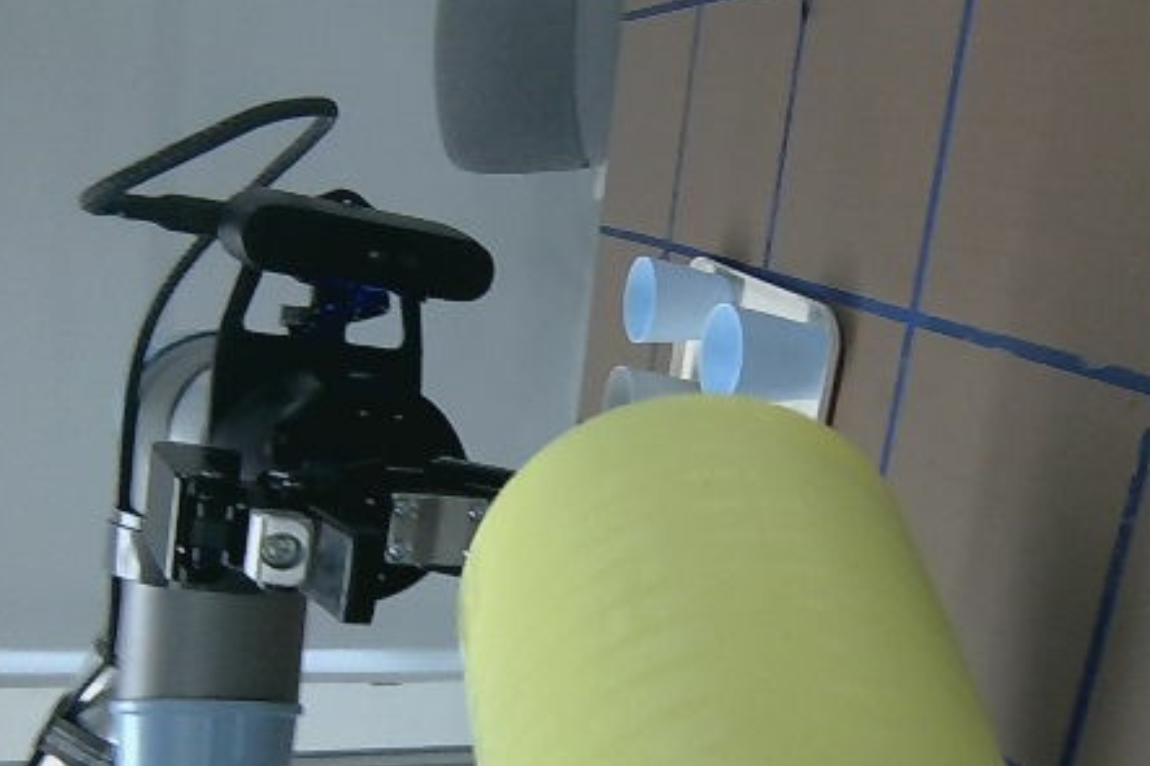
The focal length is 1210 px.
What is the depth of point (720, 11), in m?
1.140
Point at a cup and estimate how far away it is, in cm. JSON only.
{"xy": [668, 299], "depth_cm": 105.2}
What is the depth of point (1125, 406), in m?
0.638
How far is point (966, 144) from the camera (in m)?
0.774
